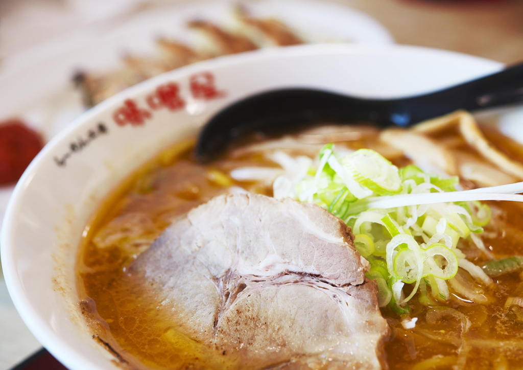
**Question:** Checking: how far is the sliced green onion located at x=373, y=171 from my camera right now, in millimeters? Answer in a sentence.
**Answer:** Relative to the camera, the sliced green onion located at x=373, y=171 sits at a depth of 167 millimeters.

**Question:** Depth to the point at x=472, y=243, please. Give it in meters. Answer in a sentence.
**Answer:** The distance between the lens and the point at x=472, y=243 is 0.173 meters.

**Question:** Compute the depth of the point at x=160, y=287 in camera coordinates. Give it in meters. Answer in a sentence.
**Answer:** In this image, the depth of the point at x=160, y=287 is roughly 0.166 meters.

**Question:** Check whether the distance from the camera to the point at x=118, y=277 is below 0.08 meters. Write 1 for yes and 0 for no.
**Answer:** 0

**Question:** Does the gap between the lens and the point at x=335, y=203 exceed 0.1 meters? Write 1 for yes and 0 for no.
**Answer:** 1

